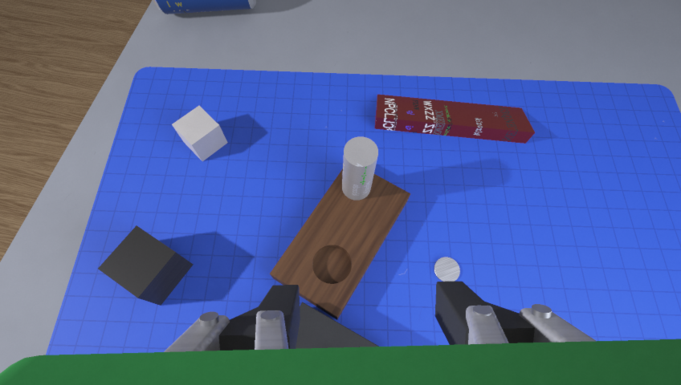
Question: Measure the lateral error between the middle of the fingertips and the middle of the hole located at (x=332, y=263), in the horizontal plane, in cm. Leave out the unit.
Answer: 6

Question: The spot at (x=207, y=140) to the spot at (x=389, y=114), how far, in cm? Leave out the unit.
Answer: 18

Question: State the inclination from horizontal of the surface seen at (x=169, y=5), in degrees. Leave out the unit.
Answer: 79

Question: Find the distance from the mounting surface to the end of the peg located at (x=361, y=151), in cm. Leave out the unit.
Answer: 7

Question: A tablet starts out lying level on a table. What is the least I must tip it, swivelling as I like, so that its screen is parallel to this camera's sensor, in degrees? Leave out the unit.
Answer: 24

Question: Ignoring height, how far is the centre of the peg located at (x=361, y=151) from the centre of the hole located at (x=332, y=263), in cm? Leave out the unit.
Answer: 8

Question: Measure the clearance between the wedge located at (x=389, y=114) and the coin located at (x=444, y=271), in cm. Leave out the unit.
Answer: 13

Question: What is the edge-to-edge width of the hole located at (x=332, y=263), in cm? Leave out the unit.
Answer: 3

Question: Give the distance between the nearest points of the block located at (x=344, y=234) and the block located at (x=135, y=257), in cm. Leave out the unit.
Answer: 7

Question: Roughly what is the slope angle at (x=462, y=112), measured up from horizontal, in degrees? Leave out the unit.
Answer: 24

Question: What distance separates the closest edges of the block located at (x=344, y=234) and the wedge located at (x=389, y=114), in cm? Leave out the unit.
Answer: 6

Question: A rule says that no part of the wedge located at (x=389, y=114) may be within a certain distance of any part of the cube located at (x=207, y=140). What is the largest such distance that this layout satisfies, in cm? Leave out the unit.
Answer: 15

